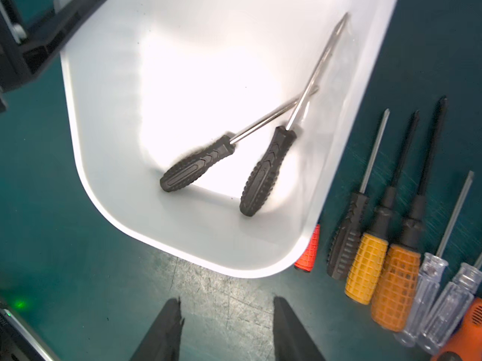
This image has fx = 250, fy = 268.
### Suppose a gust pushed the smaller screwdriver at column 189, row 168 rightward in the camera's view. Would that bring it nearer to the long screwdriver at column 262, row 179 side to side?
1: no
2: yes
2

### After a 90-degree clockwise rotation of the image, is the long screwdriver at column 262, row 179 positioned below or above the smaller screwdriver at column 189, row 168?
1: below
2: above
1

